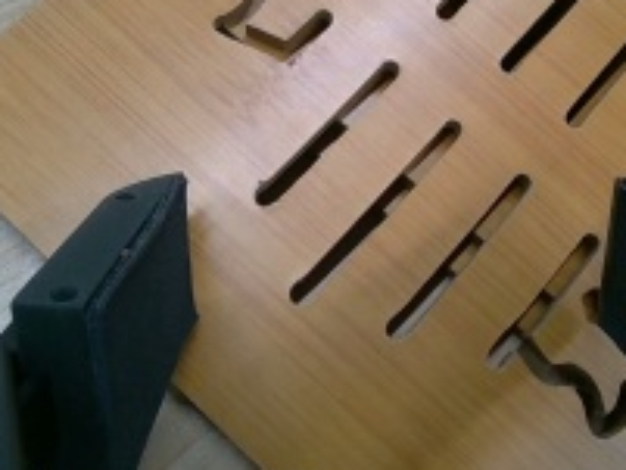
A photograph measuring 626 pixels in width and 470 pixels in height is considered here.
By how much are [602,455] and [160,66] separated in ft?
0.282

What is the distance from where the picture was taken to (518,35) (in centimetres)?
11.3

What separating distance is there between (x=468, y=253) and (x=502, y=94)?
27mm

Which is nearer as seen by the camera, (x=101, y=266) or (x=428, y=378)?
(x=101, y=266)

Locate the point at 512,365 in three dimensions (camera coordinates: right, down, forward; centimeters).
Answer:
(2.9, 1.9, 9.8)

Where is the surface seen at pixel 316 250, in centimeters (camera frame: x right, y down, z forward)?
(0.1, 0.2, 9.9)

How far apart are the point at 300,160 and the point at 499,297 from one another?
0.036 m

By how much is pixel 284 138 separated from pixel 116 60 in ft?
0.093

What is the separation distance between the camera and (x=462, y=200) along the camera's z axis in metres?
0.103

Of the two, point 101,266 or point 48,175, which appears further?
point 48,175

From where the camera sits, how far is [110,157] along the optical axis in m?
0.100

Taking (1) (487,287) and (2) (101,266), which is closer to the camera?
(2) (101,266)

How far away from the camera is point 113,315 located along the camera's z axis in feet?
0.218

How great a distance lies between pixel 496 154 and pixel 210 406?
2.32 inches

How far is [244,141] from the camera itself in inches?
3.97

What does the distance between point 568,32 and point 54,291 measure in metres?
0.093

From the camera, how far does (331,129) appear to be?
10.6 cm

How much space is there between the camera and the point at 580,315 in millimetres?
100

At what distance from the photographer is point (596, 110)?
4.27 inches

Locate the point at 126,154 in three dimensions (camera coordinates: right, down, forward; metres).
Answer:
(-0.027, -0.012, 0.100)

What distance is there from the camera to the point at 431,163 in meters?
0.105
